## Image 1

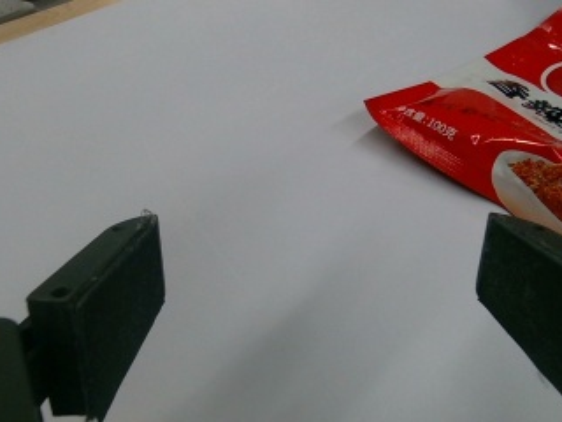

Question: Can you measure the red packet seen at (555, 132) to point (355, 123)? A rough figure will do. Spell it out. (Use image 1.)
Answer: Eleven centimetres

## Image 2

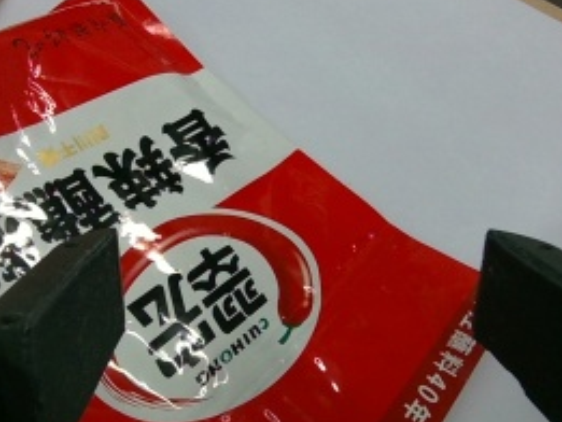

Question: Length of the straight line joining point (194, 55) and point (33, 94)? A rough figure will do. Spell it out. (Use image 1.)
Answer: Eleven centimetres

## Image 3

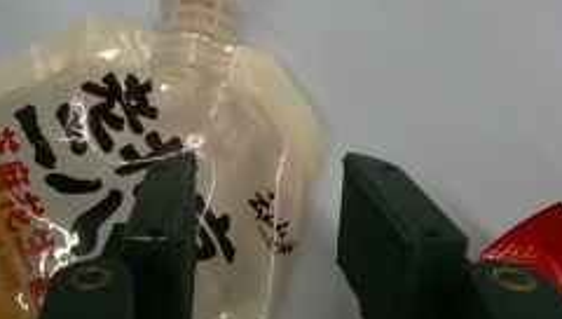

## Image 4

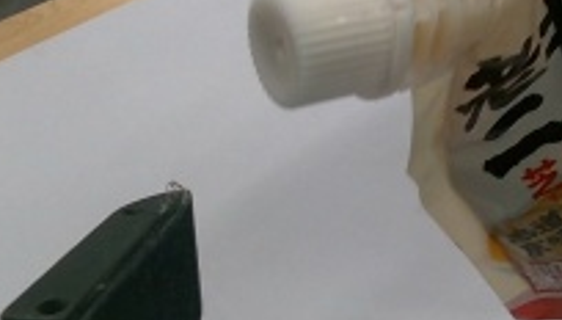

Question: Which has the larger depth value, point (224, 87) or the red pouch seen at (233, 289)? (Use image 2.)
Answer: Point (224, 87)

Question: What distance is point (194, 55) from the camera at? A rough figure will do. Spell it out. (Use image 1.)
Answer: Twenty-eight centimetres

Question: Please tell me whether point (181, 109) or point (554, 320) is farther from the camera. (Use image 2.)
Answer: Point (181, 109)

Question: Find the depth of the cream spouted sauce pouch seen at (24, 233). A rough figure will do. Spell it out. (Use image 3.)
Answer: Eleven centimetres

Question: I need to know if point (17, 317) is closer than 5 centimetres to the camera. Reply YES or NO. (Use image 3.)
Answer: NO

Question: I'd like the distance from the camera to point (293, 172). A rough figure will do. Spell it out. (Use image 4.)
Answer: Thirty centimetres

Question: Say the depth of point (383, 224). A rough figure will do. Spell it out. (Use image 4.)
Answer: Twenty-seven centimetres

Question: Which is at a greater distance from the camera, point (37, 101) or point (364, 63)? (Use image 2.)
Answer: Point (364, 63)

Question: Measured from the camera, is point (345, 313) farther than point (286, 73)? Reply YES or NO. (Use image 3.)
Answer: NO

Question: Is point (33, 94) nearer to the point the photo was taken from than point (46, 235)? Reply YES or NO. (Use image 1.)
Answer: NO

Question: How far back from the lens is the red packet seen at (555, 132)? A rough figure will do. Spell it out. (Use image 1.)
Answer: Twenty centimetres

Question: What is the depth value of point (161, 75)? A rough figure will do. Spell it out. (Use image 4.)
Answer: Thirty-seven centimetres

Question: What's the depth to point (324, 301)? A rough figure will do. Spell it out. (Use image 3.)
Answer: Twelve centimetres

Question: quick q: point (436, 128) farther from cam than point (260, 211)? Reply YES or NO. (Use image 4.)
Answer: NO

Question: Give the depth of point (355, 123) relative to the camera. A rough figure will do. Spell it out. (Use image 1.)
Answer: Twenty-three centimetres

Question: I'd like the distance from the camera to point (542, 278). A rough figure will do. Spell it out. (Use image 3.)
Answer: Seven centimetres

